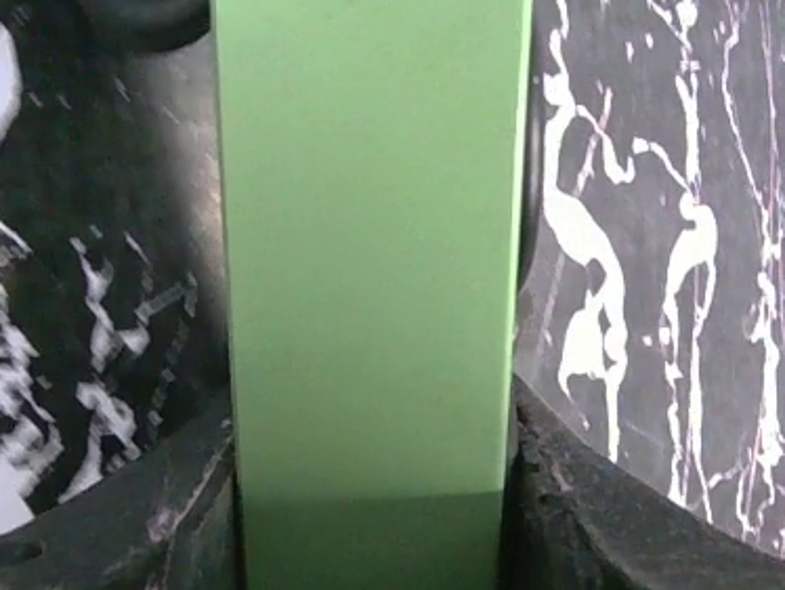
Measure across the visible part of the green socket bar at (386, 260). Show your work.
Real size ≈ 2.8 cm
Opposite edges: (229, 260), (513, 260)
Size in the image = 513 - 229 = 284 px
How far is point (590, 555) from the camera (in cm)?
7.6
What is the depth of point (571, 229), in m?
0.210
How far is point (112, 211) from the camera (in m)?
0.146
